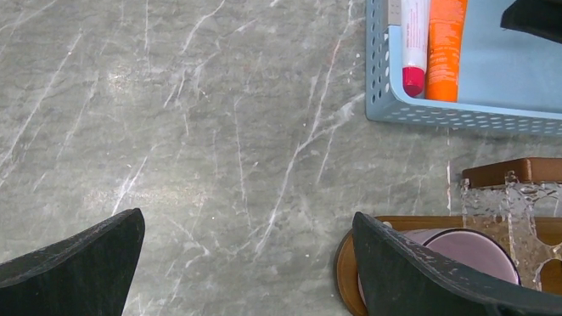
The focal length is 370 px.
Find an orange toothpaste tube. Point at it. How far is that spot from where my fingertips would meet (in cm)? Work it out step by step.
Where the fingertips would meet: at (246, 219), depth ≈ 14.9 cm
Orange toothpaste tube: at (448, 4), depth ≈ 38.5 cm
Forward = object depth - fingertip depth = 38.5 - 14.9 = 23.6 cm
Right of the fingertips ≈ 20.5 cm
Down from the fingertips ≈ -20.0 cm
Total distance = √(forward² + right² + down²) = √(23.6² + 20.5² + (-20.0)²) = 37.1 cm
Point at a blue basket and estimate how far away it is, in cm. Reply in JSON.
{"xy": [541, 87], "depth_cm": 40.5}
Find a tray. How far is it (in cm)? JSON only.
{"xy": [553, 227], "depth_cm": 30.1}
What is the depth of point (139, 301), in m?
0.320
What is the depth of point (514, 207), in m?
0.291
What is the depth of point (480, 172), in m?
0.331
